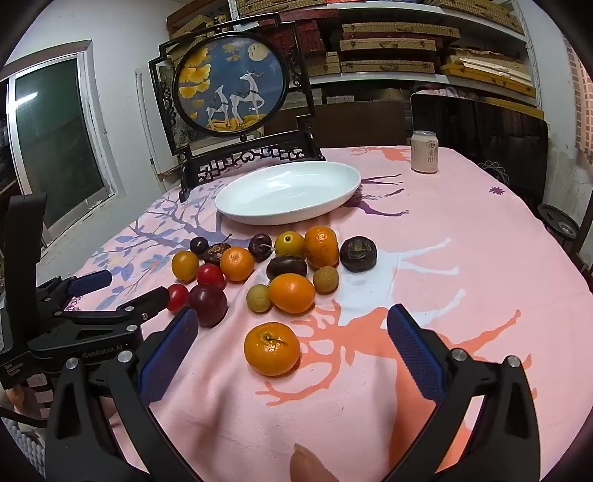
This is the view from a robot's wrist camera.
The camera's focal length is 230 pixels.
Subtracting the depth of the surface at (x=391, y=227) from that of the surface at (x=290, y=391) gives -0.15 m.
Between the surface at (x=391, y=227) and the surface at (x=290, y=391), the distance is 0.23 m.
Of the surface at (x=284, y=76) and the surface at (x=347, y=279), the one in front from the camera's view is the surface at (x=347, y=279).
